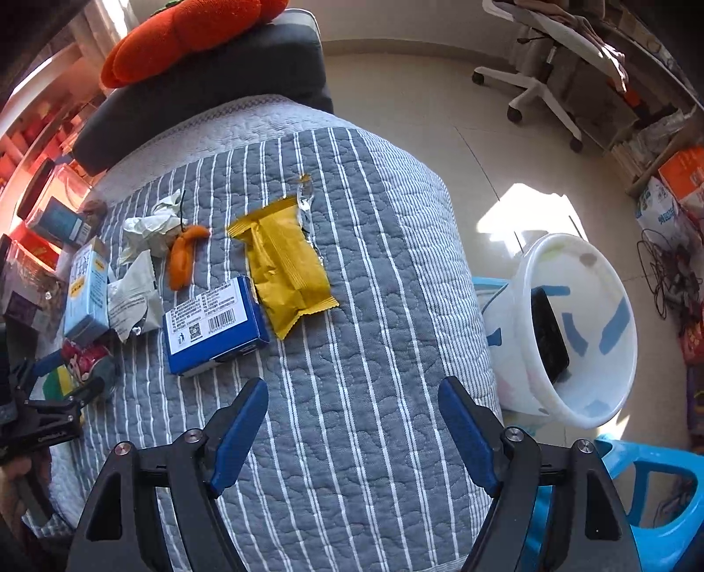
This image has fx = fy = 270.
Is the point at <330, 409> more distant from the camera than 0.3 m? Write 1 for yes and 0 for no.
0
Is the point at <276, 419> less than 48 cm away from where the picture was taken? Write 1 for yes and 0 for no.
1
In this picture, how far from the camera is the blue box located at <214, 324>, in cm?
19.3 cm
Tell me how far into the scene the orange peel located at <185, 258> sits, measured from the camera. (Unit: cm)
22.3 cm
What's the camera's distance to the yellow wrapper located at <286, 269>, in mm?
210 mm
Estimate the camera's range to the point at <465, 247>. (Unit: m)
0.544 m
